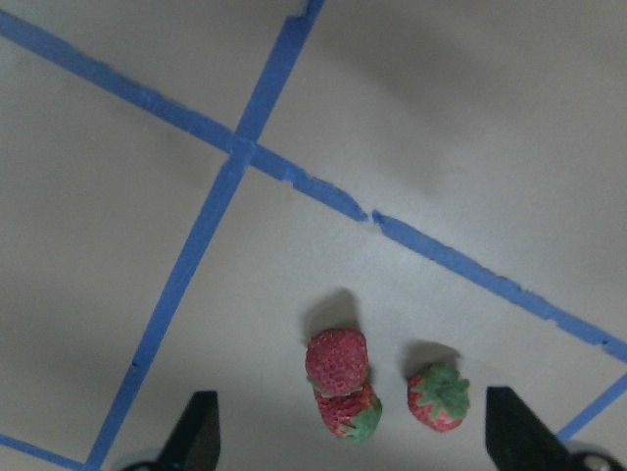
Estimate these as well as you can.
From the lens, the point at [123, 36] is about 17.2 cm away.
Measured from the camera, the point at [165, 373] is 24.9 cm away.
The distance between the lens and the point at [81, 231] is 21.0 cm.
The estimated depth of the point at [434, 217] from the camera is 20.4 cm.
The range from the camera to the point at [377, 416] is 22.9 cm.
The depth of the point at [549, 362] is 24.1 cm.
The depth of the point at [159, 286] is 22.3 cm.
